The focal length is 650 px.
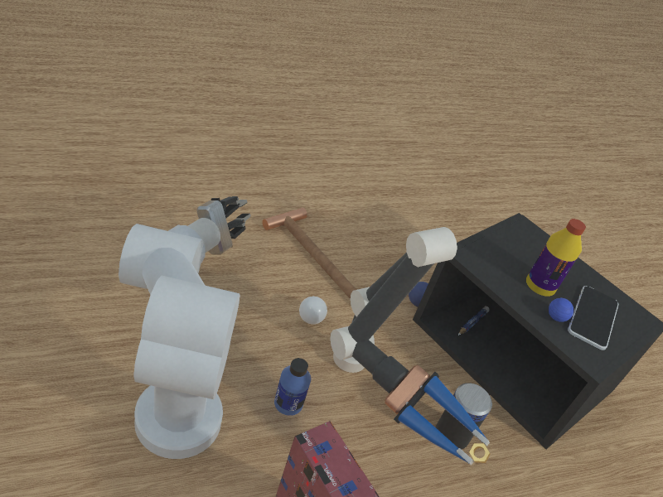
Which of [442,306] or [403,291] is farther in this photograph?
[442,306]

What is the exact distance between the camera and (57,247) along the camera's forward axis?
1339 mm

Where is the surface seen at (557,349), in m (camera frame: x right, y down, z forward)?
(0.392, 0.176, 1.129)

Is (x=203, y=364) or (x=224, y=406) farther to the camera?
(x=224, y=406)

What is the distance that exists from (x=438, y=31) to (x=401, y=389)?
1.959 meters

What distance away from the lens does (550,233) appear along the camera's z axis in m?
1.743

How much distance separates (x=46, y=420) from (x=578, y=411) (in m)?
0.909

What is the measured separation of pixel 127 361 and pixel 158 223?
1.261 ft

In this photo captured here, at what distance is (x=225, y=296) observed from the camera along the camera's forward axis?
3.118ft

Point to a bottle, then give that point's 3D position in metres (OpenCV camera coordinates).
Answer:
(556,259), at (0.403, 0.020, 1.164)

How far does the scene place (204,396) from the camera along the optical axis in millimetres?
963

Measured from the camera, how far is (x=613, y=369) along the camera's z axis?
1.116 meters

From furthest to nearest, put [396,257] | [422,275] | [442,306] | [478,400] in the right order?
[396,257] > [442,306] > [478,400] > [422,275]

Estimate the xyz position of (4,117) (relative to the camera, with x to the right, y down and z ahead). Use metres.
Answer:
(-0.814, -0.327, 1.619)

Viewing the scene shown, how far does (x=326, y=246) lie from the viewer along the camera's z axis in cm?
151.5

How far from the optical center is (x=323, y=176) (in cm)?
171.6

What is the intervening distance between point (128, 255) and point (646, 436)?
1.057 m

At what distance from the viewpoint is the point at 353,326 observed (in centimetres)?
107.3
